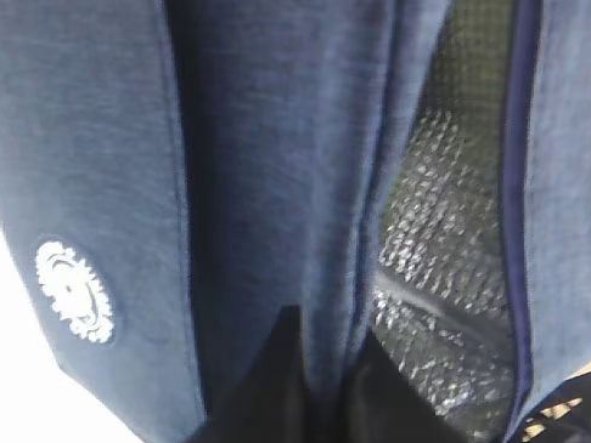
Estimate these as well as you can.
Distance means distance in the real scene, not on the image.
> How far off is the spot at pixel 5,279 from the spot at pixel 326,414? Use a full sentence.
The distance from the spot at pixel 326,414 to the spot at pixel 5,279 is 0.189 metres.
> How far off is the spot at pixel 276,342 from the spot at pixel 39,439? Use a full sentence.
The distance from the spot at pixel 39,439 to the spot at pixel 276,342 is 0.214 metres.
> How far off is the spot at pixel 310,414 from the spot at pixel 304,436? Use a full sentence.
The distance from the spot at pixel 304,436 to the spot at pixel 310,414 is 0.008 metres.
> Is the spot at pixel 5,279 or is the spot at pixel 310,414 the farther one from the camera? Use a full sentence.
Of the pair the spot at pixel 5,279 and the spot at pixel 310,414, the one farther out is the spot at pixel 5,279.
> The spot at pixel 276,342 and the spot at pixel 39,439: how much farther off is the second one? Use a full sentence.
The spot at pixel 39,439 is farther from the camera than the spot at pixel 276,342 by 0.169 metres.
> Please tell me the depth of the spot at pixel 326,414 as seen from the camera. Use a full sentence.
Measured from the camera, the spot at pixel 326,414 is 0.091 metres away.
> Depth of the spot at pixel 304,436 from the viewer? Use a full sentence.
The estimated depth of the spot at pixel 304,436 from the camera is 0.083 metres.
